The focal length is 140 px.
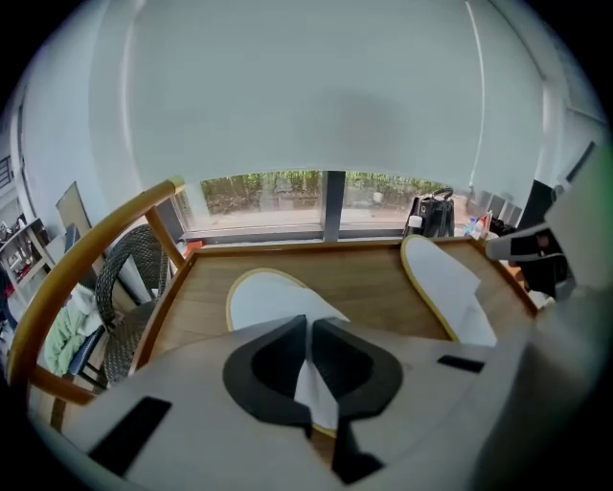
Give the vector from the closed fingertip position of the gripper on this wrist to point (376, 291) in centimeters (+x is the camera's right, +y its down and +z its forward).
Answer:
(8.8, 0.9, 7.2)

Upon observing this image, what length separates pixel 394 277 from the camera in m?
0.20

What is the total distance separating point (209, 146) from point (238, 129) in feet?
0.42

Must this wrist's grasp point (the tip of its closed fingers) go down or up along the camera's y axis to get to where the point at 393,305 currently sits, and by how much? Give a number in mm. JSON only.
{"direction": "down", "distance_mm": 25}

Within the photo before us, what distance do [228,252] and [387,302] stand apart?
9.86 inches

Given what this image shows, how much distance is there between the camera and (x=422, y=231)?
1.997ft

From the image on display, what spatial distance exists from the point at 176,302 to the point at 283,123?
0.56 m

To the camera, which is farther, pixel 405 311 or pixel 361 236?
pixel 361 236

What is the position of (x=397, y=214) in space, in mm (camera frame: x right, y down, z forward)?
(646, -222, 922)

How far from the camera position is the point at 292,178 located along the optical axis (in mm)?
761

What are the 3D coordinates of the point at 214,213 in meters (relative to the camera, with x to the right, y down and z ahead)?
(-0.613, -0.213, 0.856)

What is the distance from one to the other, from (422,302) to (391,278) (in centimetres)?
5.7

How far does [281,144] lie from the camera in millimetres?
443

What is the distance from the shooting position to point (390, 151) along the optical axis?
466mm

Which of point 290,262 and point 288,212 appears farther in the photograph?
point 288,212

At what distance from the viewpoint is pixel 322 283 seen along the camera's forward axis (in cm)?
19.2

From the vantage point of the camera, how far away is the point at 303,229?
780 millimetres

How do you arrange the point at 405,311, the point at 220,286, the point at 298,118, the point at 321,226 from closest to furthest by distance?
the point at 405,311, the point at 220,286, the point at 298,118, the point at 321,226

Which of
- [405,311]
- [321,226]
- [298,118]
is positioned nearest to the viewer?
[405,311]

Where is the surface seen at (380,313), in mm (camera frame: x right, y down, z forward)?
(92, 84, 158)

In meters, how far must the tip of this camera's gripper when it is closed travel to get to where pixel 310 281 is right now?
0.09

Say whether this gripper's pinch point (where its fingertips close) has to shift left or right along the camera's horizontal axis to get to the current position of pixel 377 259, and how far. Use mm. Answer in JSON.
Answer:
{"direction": "right", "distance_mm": 109}

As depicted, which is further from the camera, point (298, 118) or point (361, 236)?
point (361, 236)

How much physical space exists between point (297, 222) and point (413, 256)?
27.00 inches

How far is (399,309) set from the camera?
0.16m

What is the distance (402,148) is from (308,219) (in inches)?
23.10

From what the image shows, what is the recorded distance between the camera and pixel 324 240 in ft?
2.45
